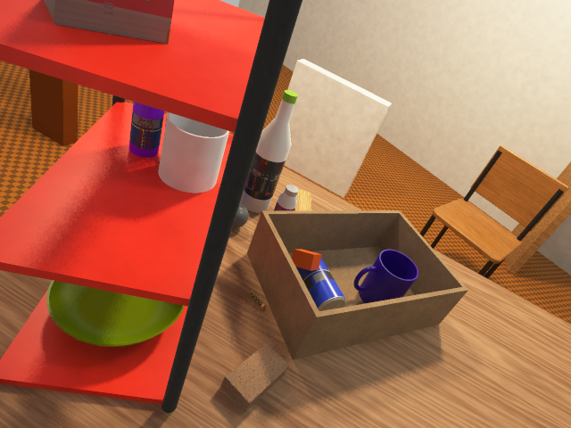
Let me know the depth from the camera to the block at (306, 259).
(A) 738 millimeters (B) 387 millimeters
(A)
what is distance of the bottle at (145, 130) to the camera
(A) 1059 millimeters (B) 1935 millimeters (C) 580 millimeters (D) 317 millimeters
(C)
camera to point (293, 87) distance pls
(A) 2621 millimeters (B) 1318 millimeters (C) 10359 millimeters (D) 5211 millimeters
(A)
